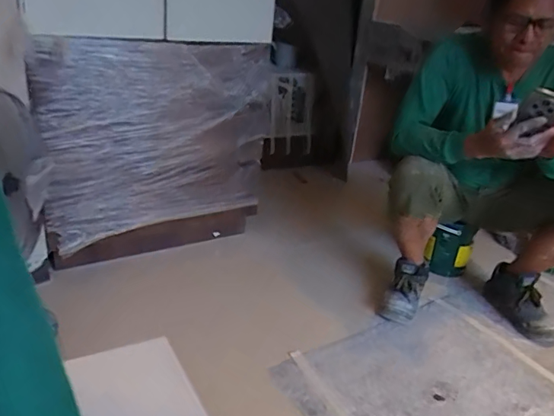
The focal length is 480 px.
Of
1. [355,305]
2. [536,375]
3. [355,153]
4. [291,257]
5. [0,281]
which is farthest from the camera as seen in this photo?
[355,153]

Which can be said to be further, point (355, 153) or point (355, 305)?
point (355, 153)

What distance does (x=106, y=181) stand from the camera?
4.731 ft

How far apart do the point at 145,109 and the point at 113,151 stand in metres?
0.156

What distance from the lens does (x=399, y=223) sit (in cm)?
133.9

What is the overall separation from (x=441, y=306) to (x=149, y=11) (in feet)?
4.001

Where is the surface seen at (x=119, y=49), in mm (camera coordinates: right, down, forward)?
(-445, -447, 1359)

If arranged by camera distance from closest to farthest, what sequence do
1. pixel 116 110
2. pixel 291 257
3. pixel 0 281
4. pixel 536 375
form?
pixel 0 281 → pixel 536 375 → pixel 116 110 → pixel 291 257

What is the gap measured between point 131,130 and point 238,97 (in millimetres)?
368

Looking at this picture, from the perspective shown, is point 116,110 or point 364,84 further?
point 364,84

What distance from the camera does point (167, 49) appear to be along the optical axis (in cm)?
142.3

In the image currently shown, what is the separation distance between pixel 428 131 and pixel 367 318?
57.7cm

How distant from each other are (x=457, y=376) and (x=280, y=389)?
1.467 ft

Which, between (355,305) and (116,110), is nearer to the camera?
(116,110)

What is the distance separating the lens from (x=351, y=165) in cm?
257.3

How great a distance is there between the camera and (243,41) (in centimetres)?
148.7

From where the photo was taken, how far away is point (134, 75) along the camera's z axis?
1364 mm

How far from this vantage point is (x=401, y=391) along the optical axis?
116.8 cm

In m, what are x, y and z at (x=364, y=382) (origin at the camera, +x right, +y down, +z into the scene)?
(0.217, 0.435, 1.201)

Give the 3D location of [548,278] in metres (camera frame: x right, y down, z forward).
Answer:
(0.916, 0.238, 1.629)

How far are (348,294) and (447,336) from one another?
1.404 ft

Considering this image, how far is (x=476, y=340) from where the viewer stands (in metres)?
1.338

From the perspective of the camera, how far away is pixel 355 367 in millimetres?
1254
